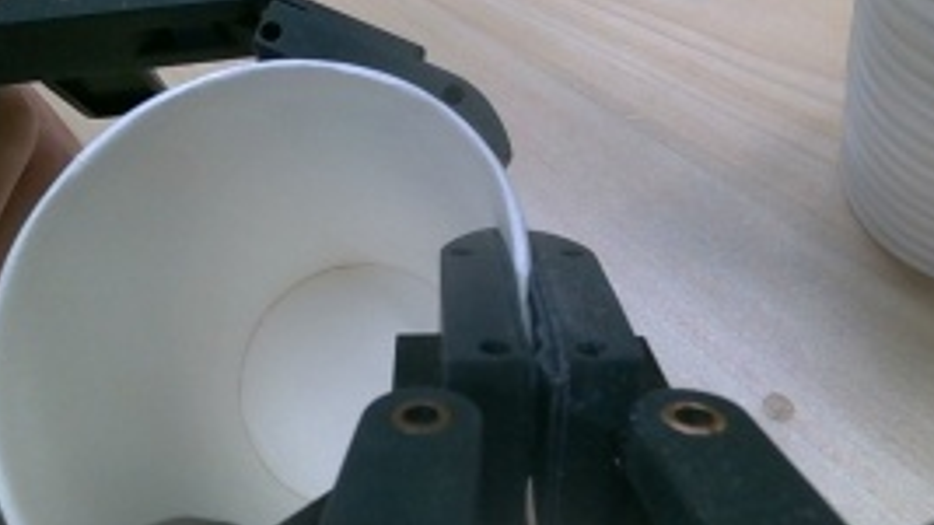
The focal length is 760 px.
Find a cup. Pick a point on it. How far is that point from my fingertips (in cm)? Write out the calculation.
Where the fingertips would meet: at (503, 292), depth ≈ 11.2 cm
Cup: at (218, 278), depth ≈ 12.5 cm
Ahead = object depth - fingertip depth = 12.5 - 11.2 = 1.3 cm
Right of the fingertips ≈ -4.6 cm
Down from the fingertips ≈ -0.2 cm
Distance = √(ahead² + right² + down²) = √(1.3² + (-4.6)² + (-0.2)²) = 4.8 cm
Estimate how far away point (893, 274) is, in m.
0.172
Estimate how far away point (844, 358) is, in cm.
16.7
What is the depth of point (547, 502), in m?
0.077
